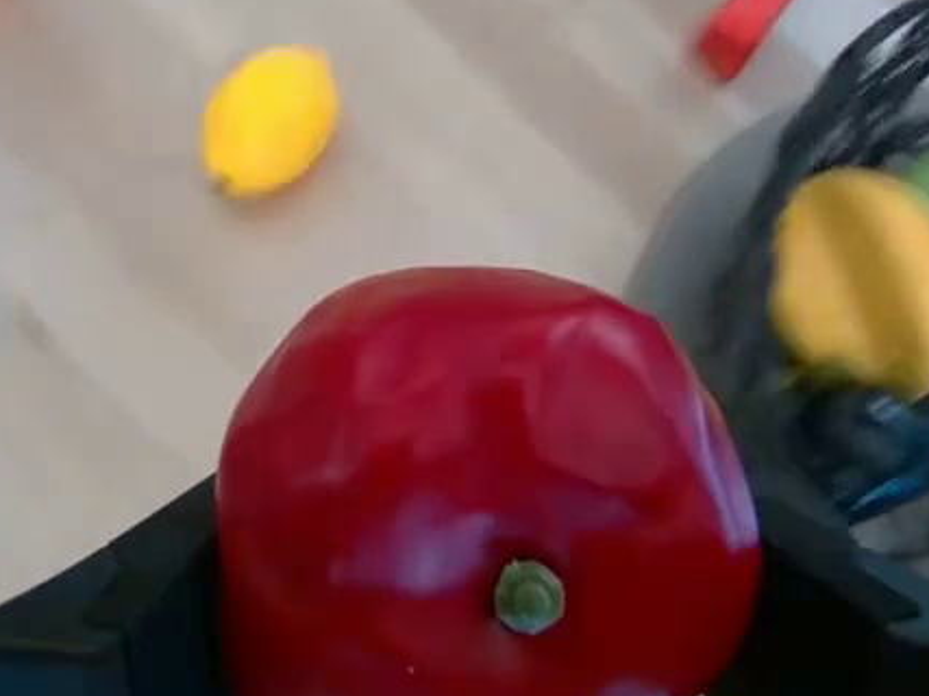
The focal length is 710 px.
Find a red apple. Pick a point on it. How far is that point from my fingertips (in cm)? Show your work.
Where the fingertips would meet: at (462, 486), depth ≈ 10.9 cm
Red apple: at (488, 507), depth ≈ 6.4 cm
Ahead = object depth - fingertip depth = 6.4 - 10.9 = -4.5 cm
Right of the fingertips ≈ -0.2 cm
Down from the fingertips ≈ -0.6 cm
Total distance = √(ahead² + right² + down²) = √((-4.5)² + (-0.2)² + (-0.6)²) = 4.5 cm
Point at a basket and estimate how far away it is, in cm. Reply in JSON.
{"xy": [919, 279], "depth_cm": 27.5}
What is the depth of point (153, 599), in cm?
6.2
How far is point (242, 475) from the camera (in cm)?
7.2
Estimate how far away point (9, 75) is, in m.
0.325
